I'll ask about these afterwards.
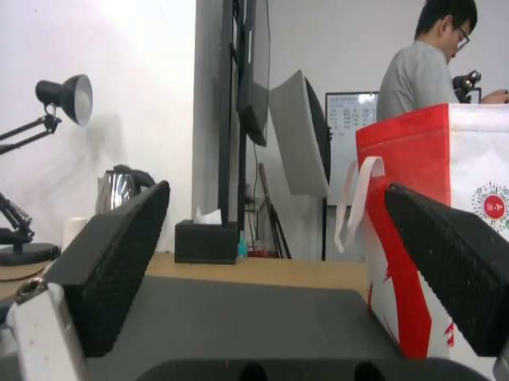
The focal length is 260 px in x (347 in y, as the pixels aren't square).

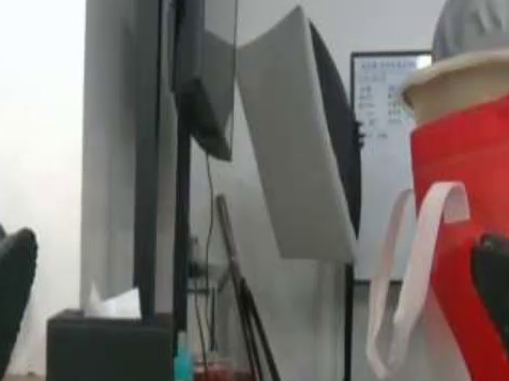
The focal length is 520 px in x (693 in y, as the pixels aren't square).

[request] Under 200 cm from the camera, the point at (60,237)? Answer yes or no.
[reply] yes
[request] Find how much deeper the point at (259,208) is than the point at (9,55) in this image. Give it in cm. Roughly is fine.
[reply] 231
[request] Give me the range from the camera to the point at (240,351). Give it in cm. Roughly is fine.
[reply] 316
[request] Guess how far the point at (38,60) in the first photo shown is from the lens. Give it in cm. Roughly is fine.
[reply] 102
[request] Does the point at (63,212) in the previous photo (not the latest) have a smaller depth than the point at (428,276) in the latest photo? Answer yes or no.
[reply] no
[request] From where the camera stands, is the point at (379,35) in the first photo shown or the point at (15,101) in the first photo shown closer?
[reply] point at (15,101) in the first photo shown
